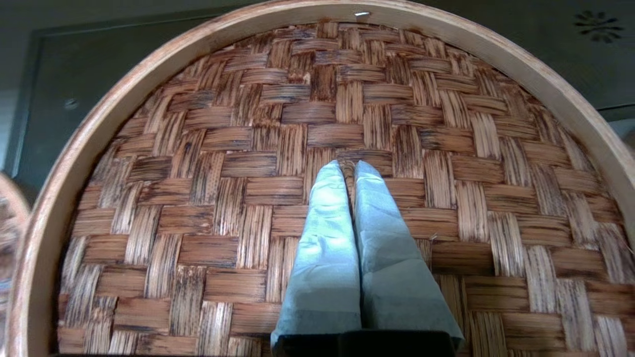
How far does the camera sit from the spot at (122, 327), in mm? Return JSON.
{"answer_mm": 144}
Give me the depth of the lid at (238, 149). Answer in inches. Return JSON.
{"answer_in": 7.1}
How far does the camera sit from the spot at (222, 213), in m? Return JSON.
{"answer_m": 0.163}
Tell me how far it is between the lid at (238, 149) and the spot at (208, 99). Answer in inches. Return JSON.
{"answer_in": 1.6}
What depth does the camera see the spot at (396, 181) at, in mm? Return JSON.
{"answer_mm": 165}
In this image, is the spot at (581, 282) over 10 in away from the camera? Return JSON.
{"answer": false}
